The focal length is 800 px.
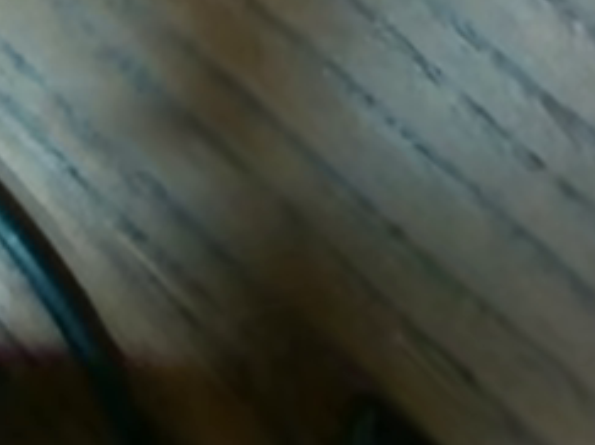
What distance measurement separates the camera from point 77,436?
10.1 centimetres

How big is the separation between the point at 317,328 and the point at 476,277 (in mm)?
20

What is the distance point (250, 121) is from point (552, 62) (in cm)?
3.6

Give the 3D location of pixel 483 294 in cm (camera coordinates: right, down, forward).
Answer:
(2.2, 0.8, 10.2)

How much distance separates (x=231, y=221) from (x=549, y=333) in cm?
4.0

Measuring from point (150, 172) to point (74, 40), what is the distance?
19mm

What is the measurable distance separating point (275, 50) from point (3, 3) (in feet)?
0.11

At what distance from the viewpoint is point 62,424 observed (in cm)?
10.1

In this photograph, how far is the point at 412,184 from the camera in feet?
0.32

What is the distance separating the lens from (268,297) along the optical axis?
0.10 metres

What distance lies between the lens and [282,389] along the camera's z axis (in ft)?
0.34

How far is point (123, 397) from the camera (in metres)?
0.10

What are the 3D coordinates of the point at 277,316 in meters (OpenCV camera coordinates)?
(-0.003, 0.011, 0.100)

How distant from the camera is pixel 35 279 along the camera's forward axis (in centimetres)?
9.6

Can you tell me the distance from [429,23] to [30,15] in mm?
48

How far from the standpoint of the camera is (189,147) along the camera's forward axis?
0.10 metres

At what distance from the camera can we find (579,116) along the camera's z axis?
99mm

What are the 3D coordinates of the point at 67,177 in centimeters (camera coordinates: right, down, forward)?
(-2.8, -0.5, 9.5)
